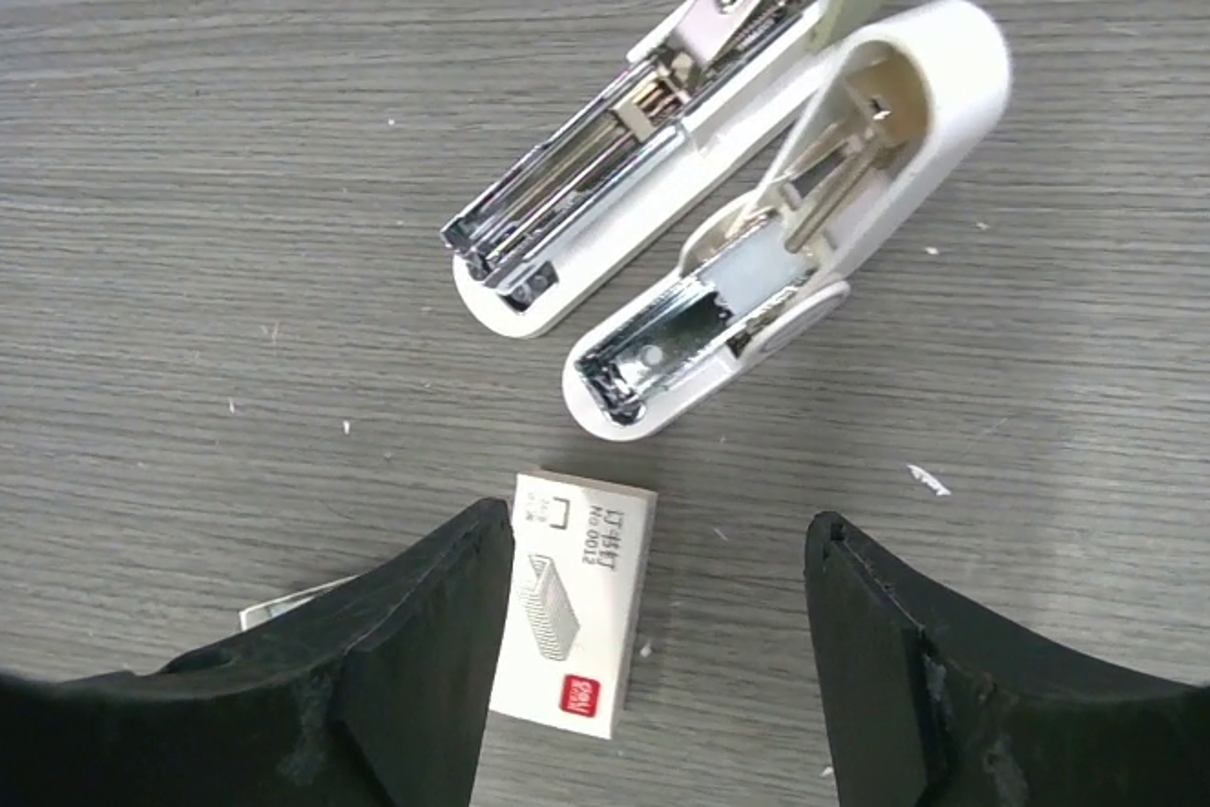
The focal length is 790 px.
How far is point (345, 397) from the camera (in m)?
0.20
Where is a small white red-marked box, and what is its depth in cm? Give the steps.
Position in the image: (583, 521)
Endpoints: (550, 725), (588, 480)
Size in pixels = sqrt((588 - 550)**2 + (725 - 480)**2) = 248 px
Physical size ~ 5.5 cm
Depth = focal length * physical size / size in pixels = 790 * 5.5 / 248 = 17.5 cm
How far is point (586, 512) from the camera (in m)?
0.17
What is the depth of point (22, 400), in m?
0.22
